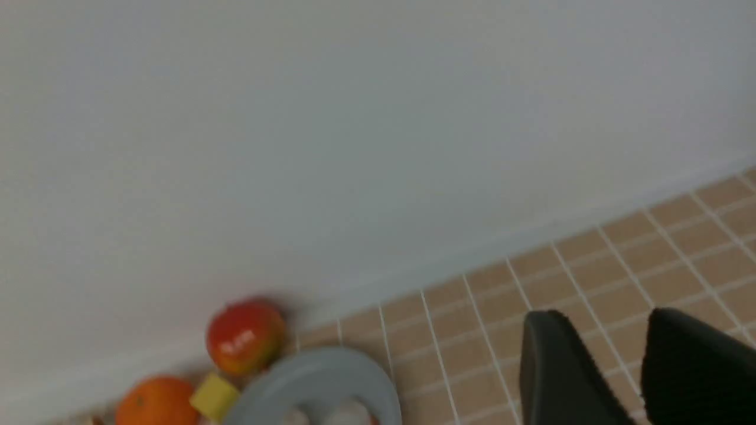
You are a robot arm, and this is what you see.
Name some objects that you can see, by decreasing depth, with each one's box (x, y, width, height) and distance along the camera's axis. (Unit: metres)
1. gray plate: [223, 347, 179, 78]; 0.532 m
2. red apple: [206, 298, 80, 78]; 0.531 m
3. yellow block: [190, 373, 50, 51]; 0.524 m

